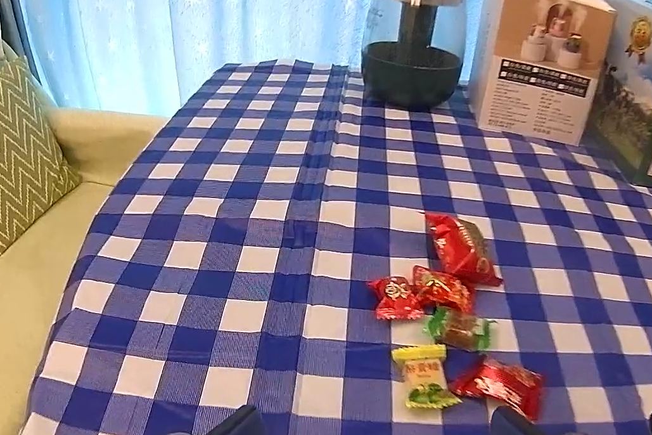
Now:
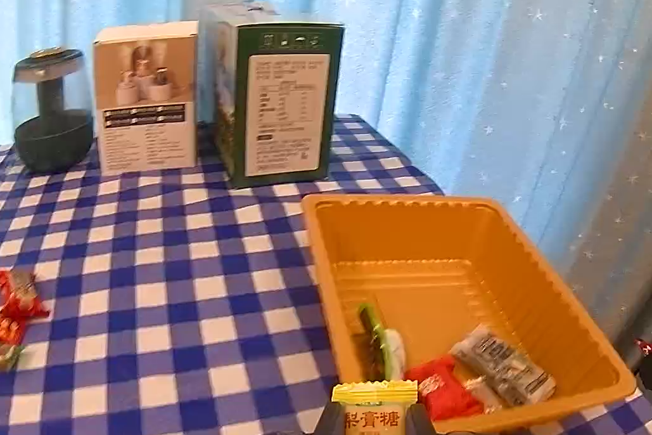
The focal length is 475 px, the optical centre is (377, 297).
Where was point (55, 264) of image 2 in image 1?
[483, 220]
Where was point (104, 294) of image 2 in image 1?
[560, 273]
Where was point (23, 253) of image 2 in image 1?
[426, 196]
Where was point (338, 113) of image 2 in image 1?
out of view
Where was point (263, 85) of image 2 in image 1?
out of view
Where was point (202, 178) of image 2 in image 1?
[594, 162]
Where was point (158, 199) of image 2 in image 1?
[563, 174]
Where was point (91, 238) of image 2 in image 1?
[513, 200]
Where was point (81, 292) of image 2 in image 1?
[531, 264]
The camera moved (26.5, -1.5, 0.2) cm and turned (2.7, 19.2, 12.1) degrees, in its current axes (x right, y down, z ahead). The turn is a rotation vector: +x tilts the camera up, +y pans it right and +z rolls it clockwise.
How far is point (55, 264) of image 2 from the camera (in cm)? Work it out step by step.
Match in image 1: (483, 220)
Lens distortion: too large to triangulate
Depth ~ 39.8 cm
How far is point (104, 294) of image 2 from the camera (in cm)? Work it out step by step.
Match in image 1: (560, 273)
Lens distortion: too large to triangulate
Depth ~ 38.3 cm
